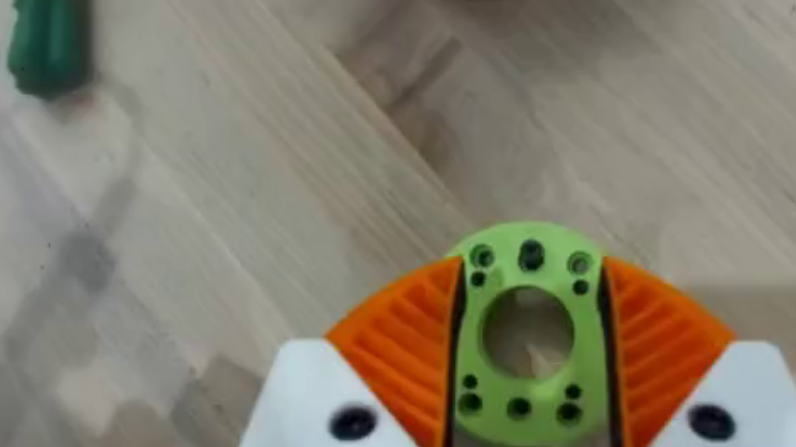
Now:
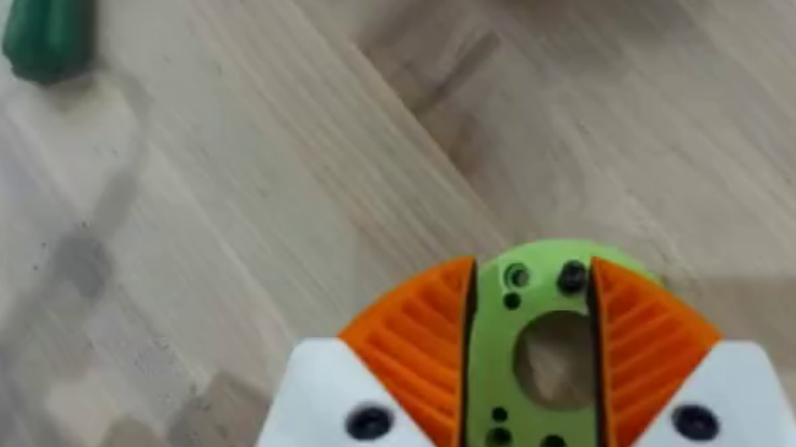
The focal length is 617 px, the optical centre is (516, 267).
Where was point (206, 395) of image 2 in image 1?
[204, 377]
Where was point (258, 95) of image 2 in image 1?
[244, 102]
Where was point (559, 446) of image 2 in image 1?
[525, 409]
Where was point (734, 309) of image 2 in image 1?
[679, 281]
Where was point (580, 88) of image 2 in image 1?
[536, 87]
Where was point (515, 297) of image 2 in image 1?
[480, 275]
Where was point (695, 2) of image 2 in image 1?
[637, 6]
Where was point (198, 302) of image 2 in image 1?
[193, 293]
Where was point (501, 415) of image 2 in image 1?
[472, 382]
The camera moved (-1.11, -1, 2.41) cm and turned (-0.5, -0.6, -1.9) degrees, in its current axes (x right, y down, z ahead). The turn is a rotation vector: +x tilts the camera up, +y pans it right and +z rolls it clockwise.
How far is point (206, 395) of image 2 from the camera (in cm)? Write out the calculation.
Match in image 1: (204, 377)
Lens distortion: small
Corrected for the turn = (204, 377) rotated by (0.5, 0.6, 1.9) degrees = (209, 361)
Shift in y = 361 − 395 = -34 px
Pixels from centre = 361 − 267 = 94 px
Depth = (focal length × move down − pixels from centre × move ahead) / shift = (617 × (-1) − 94 × 2.41) / (-34) = (-617 − 226.54) / (-34) = -843.54 / (-34) = 24.8 cm
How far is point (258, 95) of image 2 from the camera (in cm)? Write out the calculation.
Match in image 1: (244, 102)
Lens distortion: small
Corrected for the turn = (244, 102) rotated by (0.5, 0.6, 1.9) degrees = (257, 88)
Shift in y = 88 − 95 = -7 px, too small to triangulate
Estimated depth ≈ 25.3 cm
